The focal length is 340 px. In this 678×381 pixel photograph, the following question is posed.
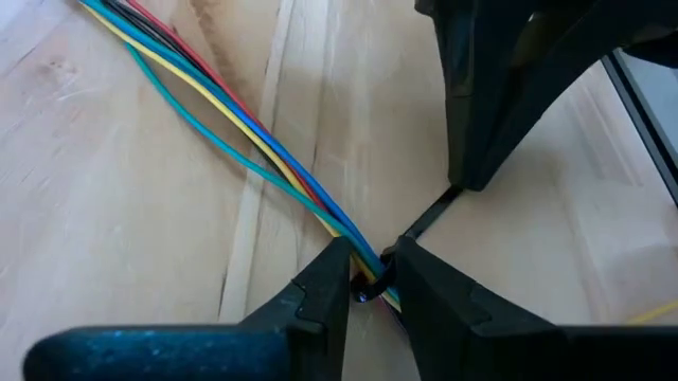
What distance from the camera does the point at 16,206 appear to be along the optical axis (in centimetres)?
10.5

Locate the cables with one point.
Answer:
(233,116)

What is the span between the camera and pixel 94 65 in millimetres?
135

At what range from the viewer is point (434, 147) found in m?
0.154

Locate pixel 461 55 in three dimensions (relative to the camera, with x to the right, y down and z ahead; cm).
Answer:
(4.3, -4.9, 12.2)

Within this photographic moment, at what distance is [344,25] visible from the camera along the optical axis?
0.179m

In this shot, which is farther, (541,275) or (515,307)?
(541,275)

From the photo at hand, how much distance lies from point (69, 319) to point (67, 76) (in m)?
0.092

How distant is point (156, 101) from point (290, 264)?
0.274ft

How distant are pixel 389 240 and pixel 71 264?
0.102 m

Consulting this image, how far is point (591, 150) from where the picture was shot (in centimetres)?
17.5

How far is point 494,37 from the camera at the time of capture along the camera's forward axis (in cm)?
11.6

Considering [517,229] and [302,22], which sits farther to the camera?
[302,22]

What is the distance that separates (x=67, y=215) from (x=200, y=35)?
0.094 metres

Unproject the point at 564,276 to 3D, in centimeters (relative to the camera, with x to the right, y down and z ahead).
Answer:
(9.0, 3.4, 13.7)

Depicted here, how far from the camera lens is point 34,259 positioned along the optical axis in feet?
0.327

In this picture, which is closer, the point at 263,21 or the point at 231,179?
the point at 231,179

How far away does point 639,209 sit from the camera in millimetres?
163
